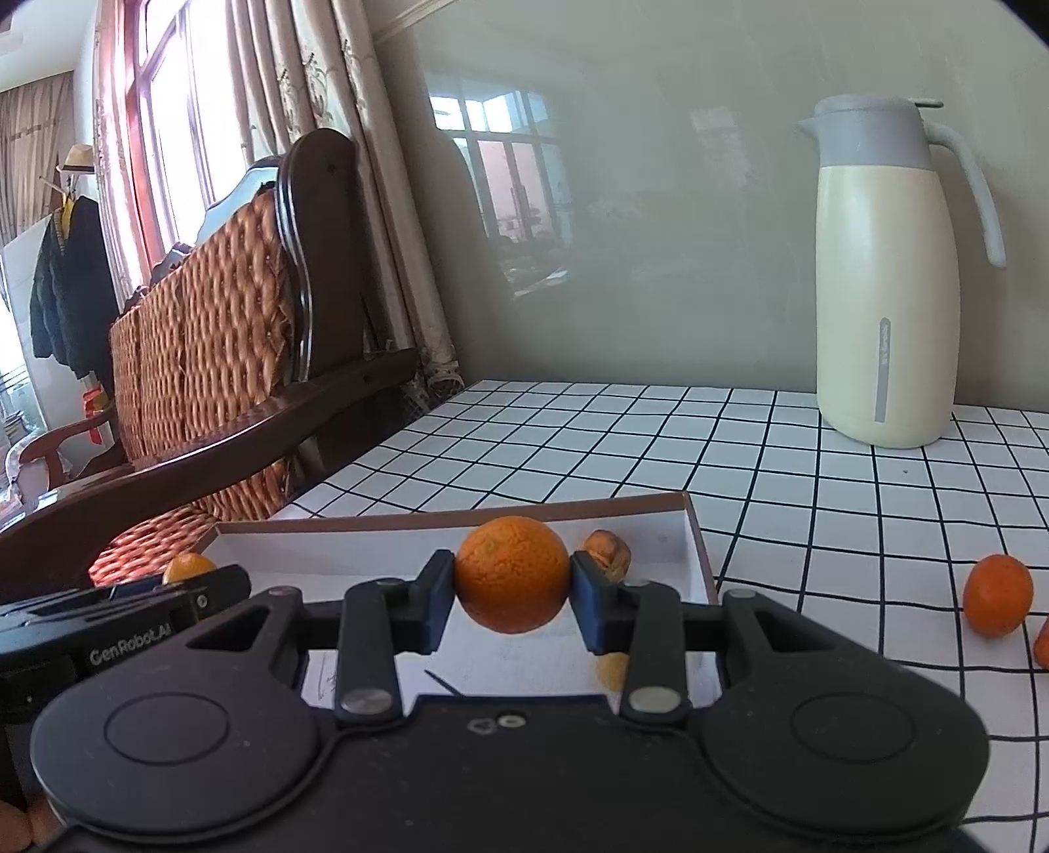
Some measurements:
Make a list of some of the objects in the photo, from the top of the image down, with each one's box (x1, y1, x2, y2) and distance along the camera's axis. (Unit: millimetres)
beige curtain: [227, 0, 462, 398]; 527 mm
cream thermos jug: [799, 94, 1006, 447]; 254 mm
brown wooden bench: [0, 129, 417, 602]; 630 mm
white cardboard box: [197, 493, 721, 711]; 304 mm

